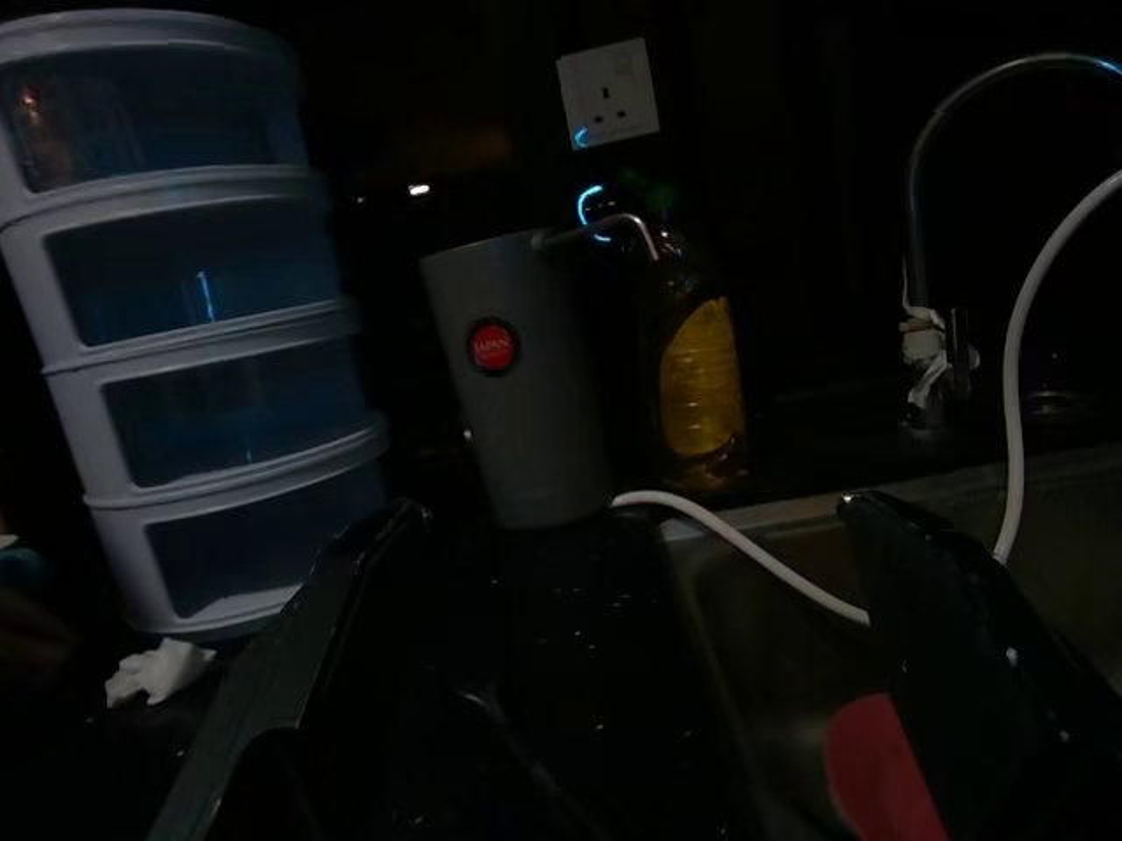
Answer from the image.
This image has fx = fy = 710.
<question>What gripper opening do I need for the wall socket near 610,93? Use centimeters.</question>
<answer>Best guess: 7.9 centimeters.</answer>
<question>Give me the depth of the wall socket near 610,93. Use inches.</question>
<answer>It's 24.2 inches away.</answer>
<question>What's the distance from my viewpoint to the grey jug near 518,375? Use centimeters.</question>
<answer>Looks like 55.2 centimeters.</answer>
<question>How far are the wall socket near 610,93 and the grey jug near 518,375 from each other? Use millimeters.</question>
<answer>About 266 millimeters.</answer>
